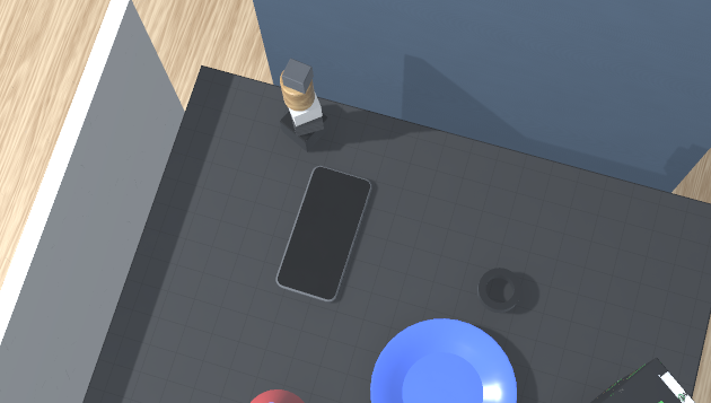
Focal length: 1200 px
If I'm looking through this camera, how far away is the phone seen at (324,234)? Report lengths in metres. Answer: 1.38 m.
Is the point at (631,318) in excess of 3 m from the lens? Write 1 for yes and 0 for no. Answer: 0
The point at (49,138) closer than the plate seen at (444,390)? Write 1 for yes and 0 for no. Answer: 0
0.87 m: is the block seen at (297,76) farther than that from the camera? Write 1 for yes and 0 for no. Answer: 1
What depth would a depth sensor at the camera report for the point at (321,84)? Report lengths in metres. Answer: 1.92 m.
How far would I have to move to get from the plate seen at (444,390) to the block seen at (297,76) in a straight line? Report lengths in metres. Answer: 0.39 m.
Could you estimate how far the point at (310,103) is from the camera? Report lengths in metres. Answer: 1.31 m.
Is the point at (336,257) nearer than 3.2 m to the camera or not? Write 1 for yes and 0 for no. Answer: 1
